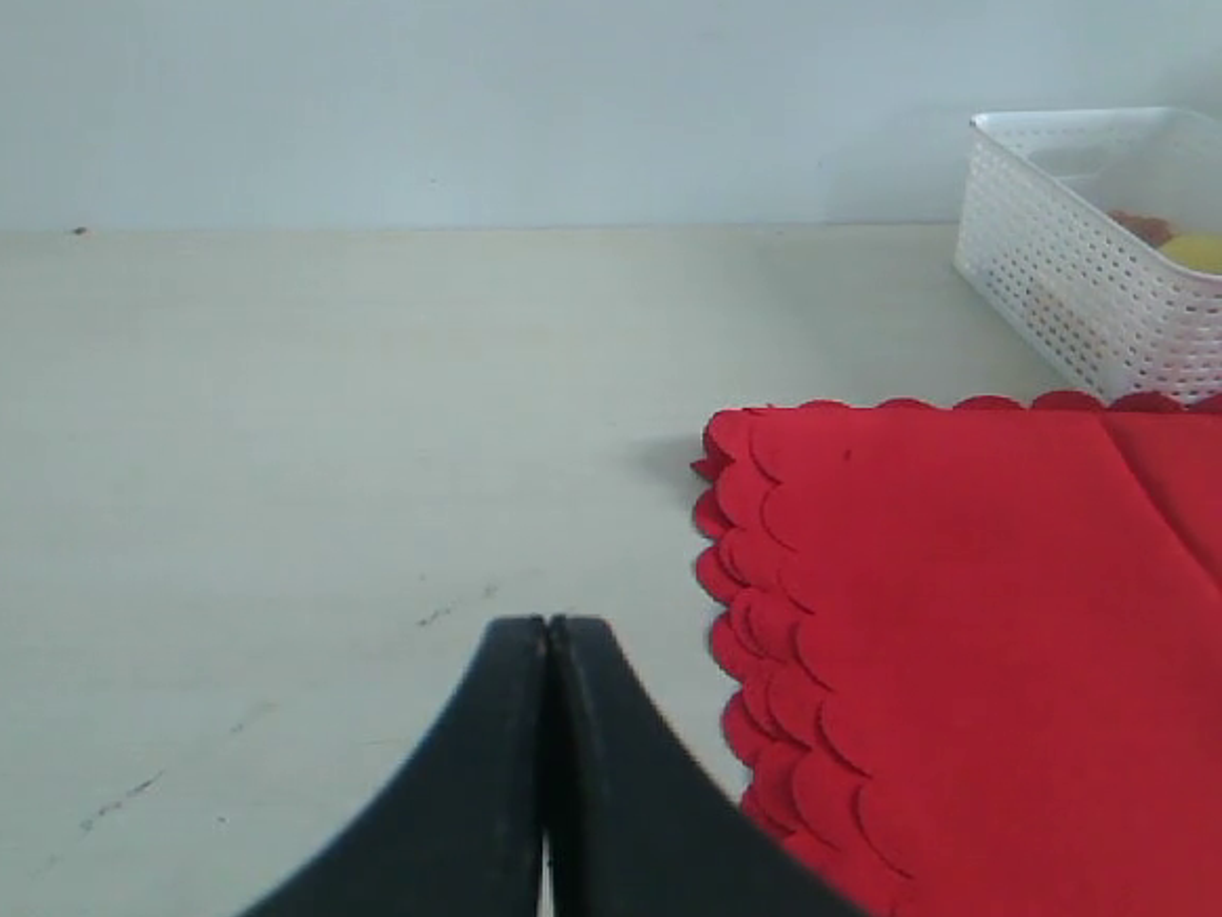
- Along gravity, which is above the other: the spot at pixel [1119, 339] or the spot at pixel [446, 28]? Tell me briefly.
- It's the spot at pixel [446, 28].
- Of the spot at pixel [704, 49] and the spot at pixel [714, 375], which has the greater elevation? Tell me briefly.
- It's the spot at pixel [704, 49].
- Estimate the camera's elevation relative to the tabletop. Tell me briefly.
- The camera is at 28.8 centimetres.
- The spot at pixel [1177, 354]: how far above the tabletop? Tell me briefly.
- Its height is 4.7 centimetres.
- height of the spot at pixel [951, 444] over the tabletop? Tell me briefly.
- Its height is 1.8 centimetres.
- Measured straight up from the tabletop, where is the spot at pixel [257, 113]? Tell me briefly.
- Its height is 7.7 centimetres.
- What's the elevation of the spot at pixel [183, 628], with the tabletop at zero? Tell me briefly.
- Its height is 0.0 centimetres.
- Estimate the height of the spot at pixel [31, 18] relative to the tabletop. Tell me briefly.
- It's 13.2 centimetres up.
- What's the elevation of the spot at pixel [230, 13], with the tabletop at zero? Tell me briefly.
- Its height is 13.5 centimetres.
